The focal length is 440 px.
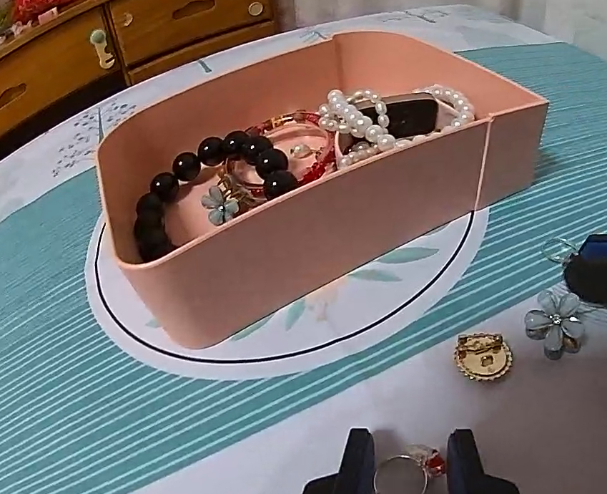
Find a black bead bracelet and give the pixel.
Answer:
(169, 192)

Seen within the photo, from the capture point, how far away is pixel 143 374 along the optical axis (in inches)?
6.11

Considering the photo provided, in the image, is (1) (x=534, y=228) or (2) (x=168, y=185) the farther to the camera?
(2) (x=168, y=185)

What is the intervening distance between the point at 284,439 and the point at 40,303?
0.500ft

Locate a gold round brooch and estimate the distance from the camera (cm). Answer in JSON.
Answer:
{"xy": [482, 359], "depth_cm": 12.9}

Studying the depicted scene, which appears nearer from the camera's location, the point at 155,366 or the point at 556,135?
the point at 155,366

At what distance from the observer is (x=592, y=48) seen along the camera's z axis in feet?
1.078

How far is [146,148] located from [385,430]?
18.4 cm

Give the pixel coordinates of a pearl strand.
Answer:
(362, 117)

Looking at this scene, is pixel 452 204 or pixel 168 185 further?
pixel 168 185

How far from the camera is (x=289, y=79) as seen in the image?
24.3 cm

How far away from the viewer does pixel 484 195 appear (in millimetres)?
181

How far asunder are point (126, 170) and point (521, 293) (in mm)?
190

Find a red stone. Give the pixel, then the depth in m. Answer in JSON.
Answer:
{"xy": [405, 475], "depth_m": 0.112}

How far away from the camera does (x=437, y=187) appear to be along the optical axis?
16.5 cm

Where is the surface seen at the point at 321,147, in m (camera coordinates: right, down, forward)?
(0.008, -0.054, 0.234)

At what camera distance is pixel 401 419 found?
12.4cm

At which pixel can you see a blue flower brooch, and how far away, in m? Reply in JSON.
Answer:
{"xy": [554, 322], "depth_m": 0.126}

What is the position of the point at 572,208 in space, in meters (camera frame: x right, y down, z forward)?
(0.124, -0.023, 0.179)

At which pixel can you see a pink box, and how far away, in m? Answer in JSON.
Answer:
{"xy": [333, 248], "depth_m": 0.159}

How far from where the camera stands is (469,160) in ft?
0.534

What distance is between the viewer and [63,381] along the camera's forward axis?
0.160 m

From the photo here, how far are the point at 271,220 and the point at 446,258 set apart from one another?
0.242 ft
